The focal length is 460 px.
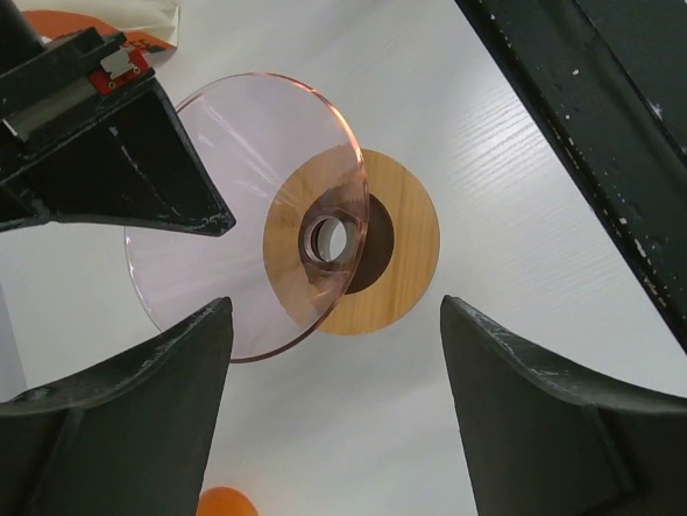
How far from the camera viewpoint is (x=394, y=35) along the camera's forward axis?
442mm

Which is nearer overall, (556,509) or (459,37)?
(556,509)

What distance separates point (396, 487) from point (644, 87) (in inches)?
15.46

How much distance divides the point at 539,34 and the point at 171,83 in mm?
418

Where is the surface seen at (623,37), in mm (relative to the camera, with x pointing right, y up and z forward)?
(223, 176, 359)

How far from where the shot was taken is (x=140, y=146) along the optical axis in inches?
7.33

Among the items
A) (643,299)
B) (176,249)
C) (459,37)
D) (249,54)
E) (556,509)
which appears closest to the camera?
(556,509)

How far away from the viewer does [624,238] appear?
0.35 meters

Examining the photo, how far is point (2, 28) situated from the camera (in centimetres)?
14.5

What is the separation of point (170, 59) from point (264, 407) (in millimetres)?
432

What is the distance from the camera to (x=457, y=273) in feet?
1.32

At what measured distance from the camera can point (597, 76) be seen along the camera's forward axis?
366 millimetres

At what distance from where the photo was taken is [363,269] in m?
0.29

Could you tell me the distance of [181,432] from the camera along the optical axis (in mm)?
101

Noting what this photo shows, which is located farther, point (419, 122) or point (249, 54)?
point (249, 54)

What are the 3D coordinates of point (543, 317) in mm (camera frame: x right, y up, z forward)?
(164, -49, 373)

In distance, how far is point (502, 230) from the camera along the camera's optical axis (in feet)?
1.28

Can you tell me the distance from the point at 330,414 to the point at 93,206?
32.2 cm

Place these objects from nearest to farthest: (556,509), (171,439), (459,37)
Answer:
(556,509) < (171,439) < (459,37)

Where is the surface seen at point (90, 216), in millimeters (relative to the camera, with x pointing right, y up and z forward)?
(-103, 17, 184)

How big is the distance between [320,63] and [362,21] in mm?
59

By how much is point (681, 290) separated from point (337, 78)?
35.5 cm

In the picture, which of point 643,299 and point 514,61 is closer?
point 643,299
